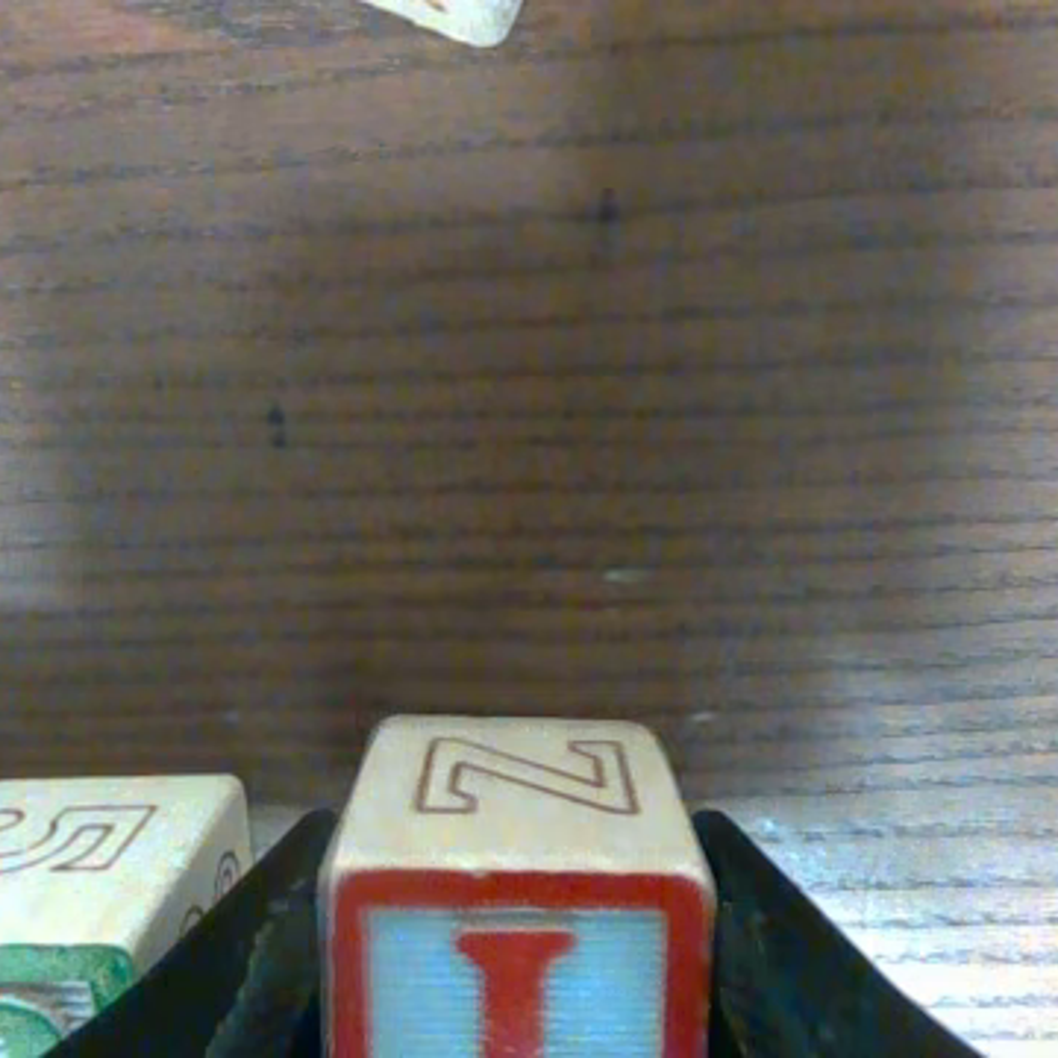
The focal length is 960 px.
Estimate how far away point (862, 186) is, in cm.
9.1
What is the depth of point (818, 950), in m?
0.07
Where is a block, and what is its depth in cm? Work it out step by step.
Position in the image: (512, 880)
Edge pixels: (321, 887), (712, 887)
Apparent span = 712 − 321 = 391 px
Real span ≈ 2.9 cm
Depth = focal length × real span ÷ apparent span = 960 × 2.9 ÷ 391 = 7.1 cm
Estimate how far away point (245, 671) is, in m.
0.10
